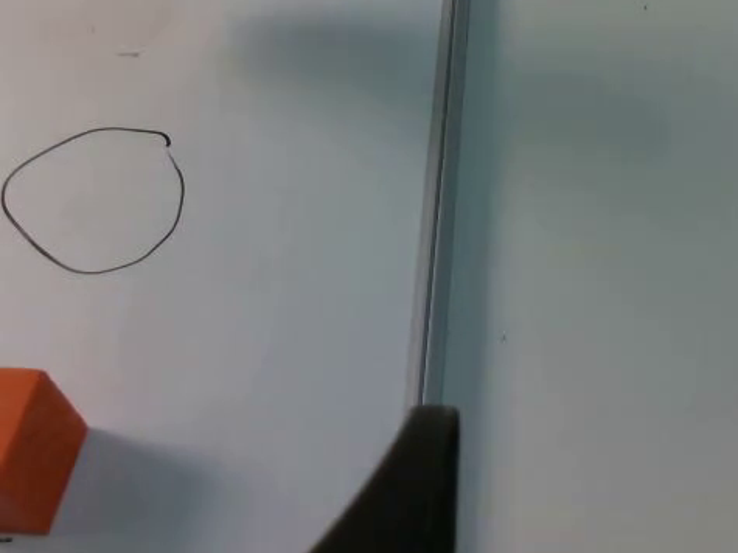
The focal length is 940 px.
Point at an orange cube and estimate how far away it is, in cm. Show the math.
Location: (31, 441)
Opposite edges: (44, 373), (44, 533)
Apparent size = 533 - 373 = 160 px
Real size ≈ 6.7 cm
Distance = focal length * real size / apparent size = 940 * 6.7 / 160 = 39.4 cm
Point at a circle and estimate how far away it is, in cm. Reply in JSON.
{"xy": [93, 201], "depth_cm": 50.1}
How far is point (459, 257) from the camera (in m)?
0.474
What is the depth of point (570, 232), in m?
0.480
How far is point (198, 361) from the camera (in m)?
0.436
